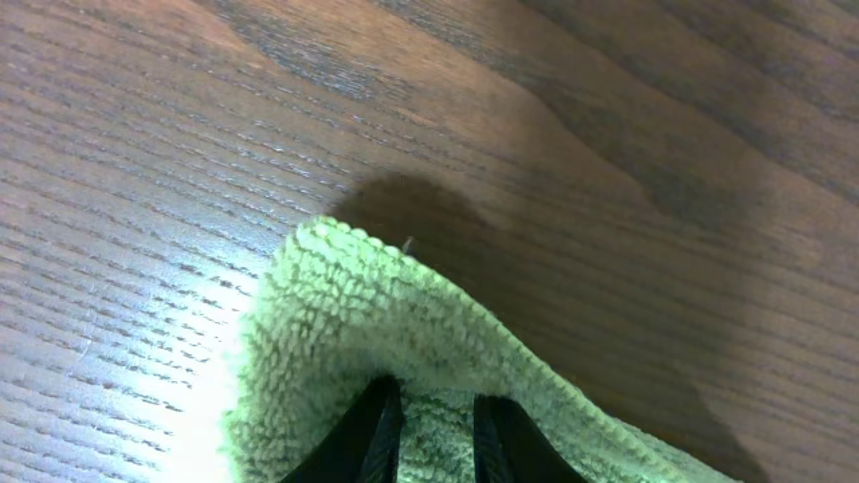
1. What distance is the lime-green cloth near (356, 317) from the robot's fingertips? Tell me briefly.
24 mm away.
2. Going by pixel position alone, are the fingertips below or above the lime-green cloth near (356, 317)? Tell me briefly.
In the 2D image, the fingertips are below the lime-green cloth near (356, 317).
